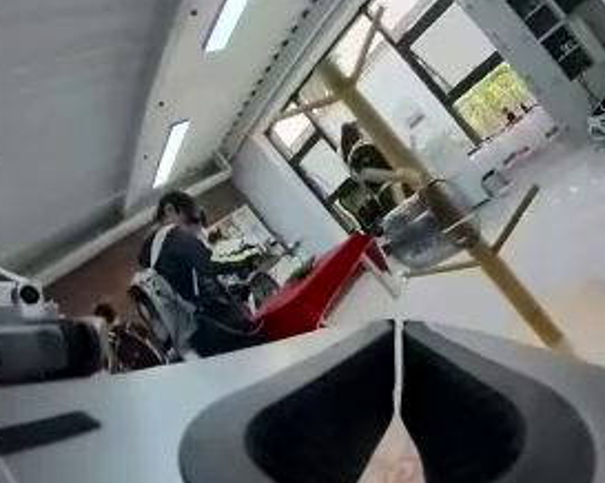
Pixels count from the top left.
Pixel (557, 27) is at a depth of 66.7 inches.
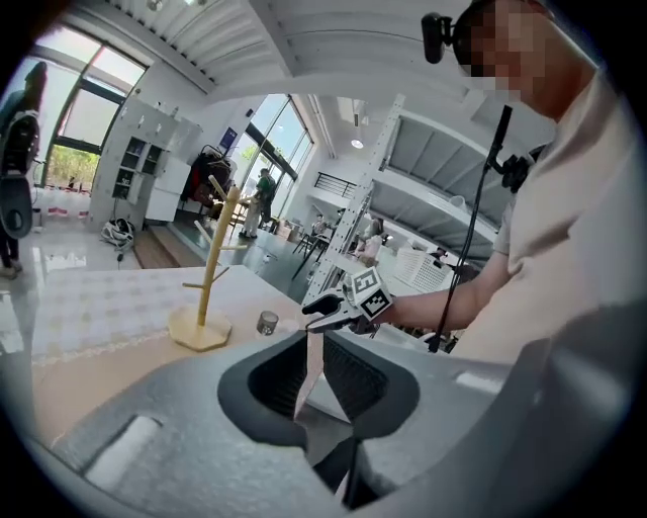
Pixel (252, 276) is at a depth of 27.5 inches.
